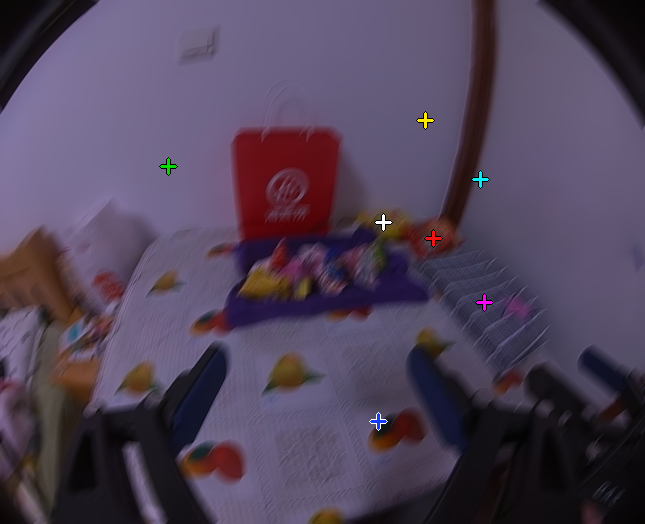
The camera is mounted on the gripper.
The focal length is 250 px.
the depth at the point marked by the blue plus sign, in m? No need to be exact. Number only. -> 0.29
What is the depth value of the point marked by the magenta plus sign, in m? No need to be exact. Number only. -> 0.45
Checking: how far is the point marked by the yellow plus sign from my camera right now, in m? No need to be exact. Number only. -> 0.57
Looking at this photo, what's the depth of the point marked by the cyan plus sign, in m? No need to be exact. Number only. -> 0.64
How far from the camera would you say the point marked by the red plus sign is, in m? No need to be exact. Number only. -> 0.61
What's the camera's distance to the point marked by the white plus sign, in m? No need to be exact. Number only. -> 0.65
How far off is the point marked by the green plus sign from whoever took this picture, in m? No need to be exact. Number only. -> 0.50
